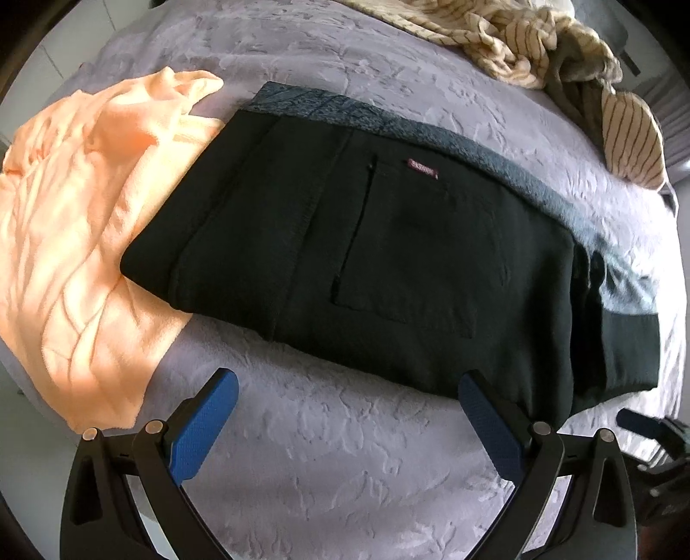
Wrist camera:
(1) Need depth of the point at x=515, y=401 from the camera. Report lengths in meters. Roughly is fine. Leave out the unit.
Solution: 0.14
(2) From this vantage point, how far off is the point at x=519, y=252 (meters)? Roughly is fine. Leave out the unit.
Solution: 0.17
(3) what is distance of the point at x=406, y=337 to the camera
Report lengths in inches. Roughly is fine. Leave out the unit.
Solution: 6
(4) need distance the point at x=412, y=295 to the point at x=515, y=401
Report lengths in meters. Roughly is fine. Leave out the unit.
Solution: 0.11
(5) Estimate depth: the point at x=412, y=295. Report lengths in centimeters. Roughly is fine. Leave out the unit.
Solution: 15
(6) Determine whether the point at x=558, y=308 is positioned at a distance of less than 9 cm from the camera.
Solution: no
